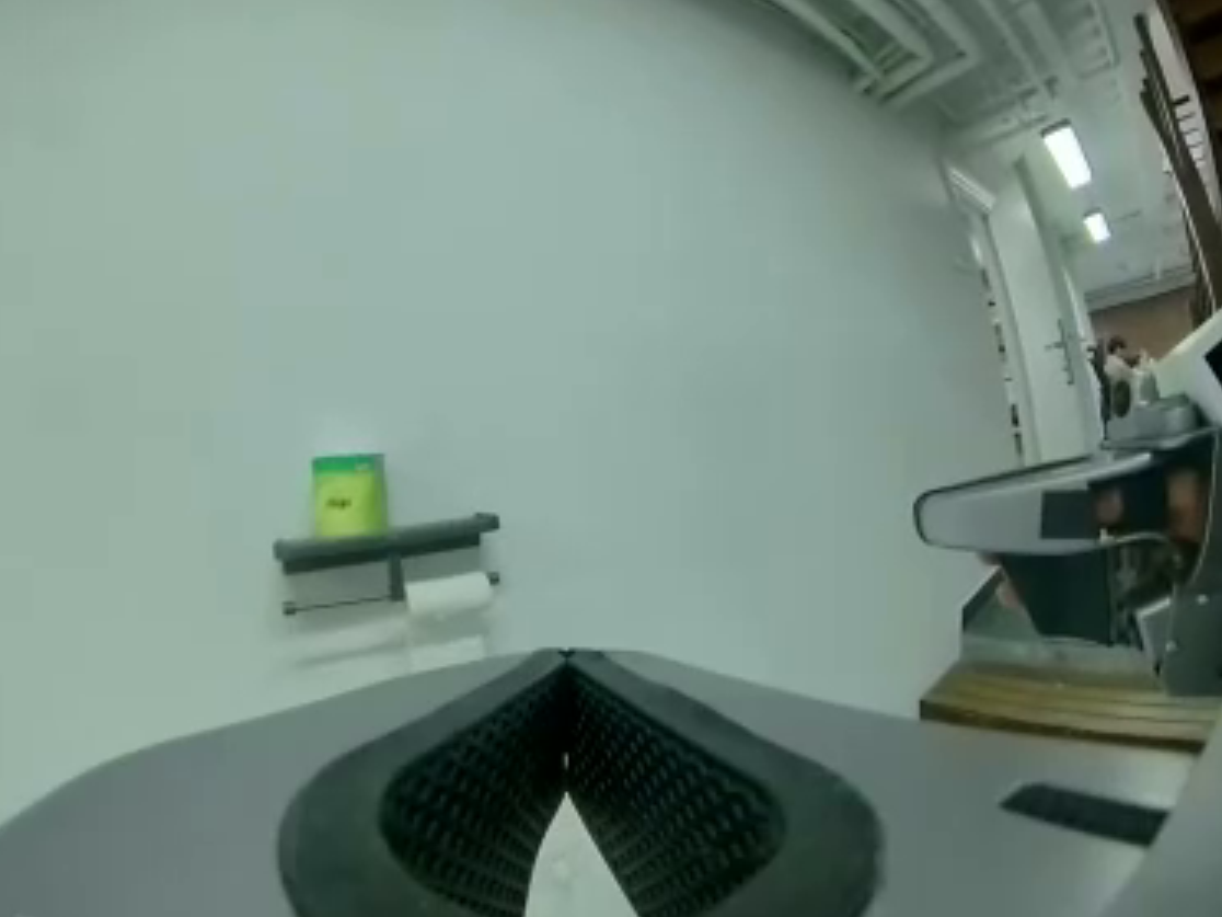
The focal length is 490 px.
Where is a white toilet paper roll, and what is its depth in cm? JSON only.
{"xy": [445, 596], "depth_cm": 62.6}
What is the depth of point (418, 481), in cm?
73.5
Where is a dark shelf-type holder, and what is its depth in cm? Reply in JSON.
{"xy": [389, 547], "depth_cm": 61.9}
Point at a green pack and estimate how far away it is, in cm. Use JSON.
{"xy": [346, 491], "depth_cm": 60.1}
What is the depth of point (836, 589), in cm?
114.4
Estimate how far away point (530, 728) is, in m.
0.09
